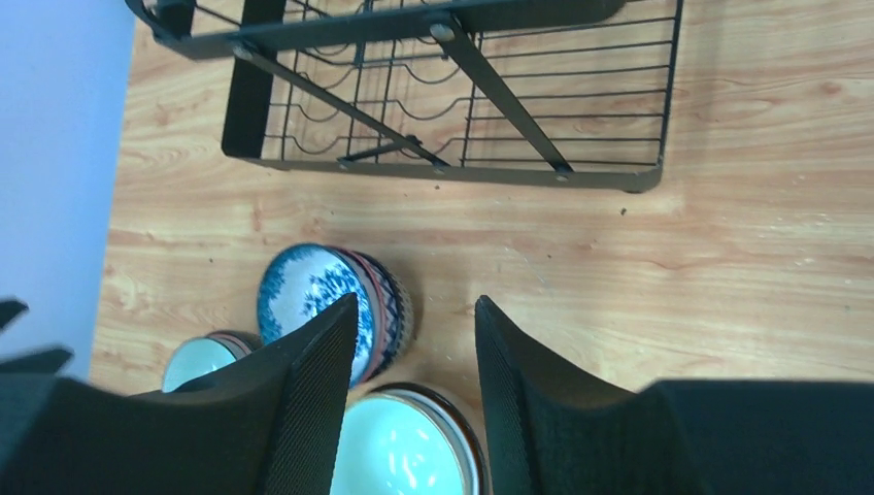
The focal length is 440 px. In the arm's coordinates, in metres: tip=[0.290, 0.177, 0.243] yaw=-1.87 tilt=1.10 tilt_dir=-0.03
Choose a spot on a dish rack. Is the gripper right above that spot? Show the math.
Dish rack: pixel (508, 92)
Spot straight below the gripper: (564, 313)
Gap right in the picture ≈ 0.022 m, after correcting for the viewing angle (in raw pixels, the point is left of the landing spot)
Gap up in the picture ≈ 0.091 m
Picture right, in the arm's axes = (cos(yaw), sin(yaw)) = (cos(-1.87), sin(-1.87)) = (-0.295, -0.956)
Picture up, in the arm's axes = (-sin(yaw), cos(yaw)) = (0.956, -0.295)
Move = gap right × picture right + gap up × picture up = 0.022 × (-0.295, -0.956) + 0.091 × (0.956, -0.295) = (0.081, -0.048) m
Target = tip + move = (0.290, 0.177) + (0.081, -0.048) = (0.371, 0.129) m
Distance to move = √(0.081² + (-0.048)²) = 0.094 m
Lined up (within 0.02 m)? 0.094 ≥ 0.02, so no
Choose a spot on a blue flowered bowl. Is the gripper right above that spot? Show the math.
Blue flowered bowl: pixel (310, 277)
Spot straight below the gripper: (564, 313)
Gap right in the picture ≈ -0.196 m
Gap up in the picture ≈ 0.031 m
Picture right, in the arm's axes = (cos(yaw), sin(yaw)) = (cos(-1.87), sin(-1.87)) = (-0.295, -0.956)
Picture up, in the arm's axes = (-sin(yaw), cos(yaw)) = (0.956, -0.295)
Move = gap right × picture right + gap up × picture up = -0.196 × (-0.295, -0.956) + 0.031 × (0.956, -0.295) = (0.087, 0.178) m
Target = tip + move = (0.290, 0.177) + (0.087, 0.178) = (0.377, 0.355) m
Distance to move = √(0.087² + 0.178²) = 0.198 m
Lined up (within 0.02 m)? 0.198 ≥ 0.02, so no
